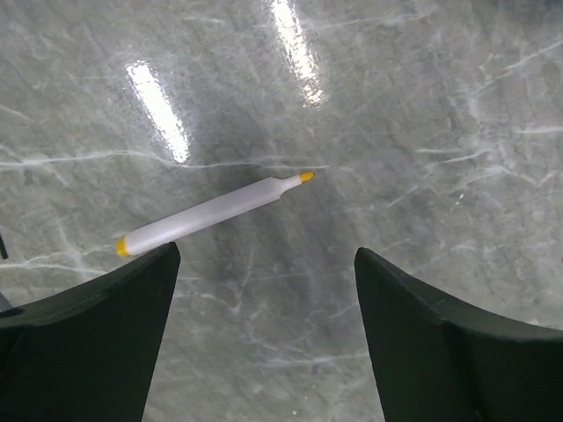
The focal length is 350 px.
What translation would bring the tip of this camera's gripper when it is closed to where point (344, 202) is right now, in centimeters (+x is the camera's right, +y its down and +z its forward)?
(4.2, -2.4, 4.4)

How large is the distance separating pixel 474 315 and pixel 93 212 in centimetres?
18.4

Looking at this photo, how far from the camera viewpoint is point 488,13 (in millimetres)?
168

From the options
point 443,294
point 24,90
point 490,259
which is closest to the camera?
point 443,294

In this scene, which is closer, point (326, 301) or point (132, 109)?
point (132, 109)

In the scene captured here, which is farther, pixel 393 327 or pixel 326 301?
pixel 326 301

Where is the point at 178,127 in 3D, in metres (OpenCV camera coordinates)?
(-0.052, -0.044, 0.175)

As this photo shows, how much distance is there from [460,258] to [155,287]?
0.178m

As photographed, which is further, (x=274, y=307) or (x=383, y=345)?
(x=274, y=307)

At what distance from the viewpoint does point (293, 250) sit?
0.659 ft

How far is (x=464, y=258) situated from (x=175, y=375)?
0.650ft

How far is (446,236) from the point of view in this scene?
0.670ft

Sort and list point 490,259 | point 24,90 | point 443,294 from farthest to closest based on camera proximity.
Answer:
point 490,259 > point 24,90 > point 443,294

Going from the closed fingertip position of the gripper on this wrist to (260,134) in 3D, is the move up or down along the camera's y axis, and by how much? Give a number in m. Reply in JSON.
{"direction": "up", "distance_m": 0.059}

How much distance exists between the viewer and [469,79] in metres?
0.177

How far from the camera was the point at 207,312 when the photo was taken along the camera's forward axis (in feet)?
0.690

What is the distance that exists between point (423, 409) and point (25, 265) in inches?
8.39

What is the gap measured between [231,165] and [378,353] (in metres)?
0.116

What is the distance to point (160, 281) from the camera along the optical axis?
0.419 ft

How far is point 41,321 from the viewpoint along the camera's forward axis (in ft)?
0.222

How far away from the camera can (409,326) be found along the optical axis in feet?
0.282

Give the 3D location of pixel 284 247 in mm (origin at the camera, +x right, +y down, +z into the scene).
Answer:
(2, 20, 200)

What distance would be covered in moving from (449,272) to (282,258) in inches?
4.10

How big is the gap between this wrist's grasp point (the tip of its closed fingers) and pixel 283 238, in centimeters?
5.0

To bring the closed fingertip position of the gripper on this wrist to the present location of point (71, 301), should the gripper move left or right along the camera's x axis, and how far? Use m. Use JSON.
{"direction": "left", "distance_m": 0.046}

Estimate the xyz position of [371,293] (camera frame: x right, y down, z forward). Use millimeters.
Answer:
(32, 28, 122)

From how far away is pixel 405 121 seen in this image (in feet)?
0.595
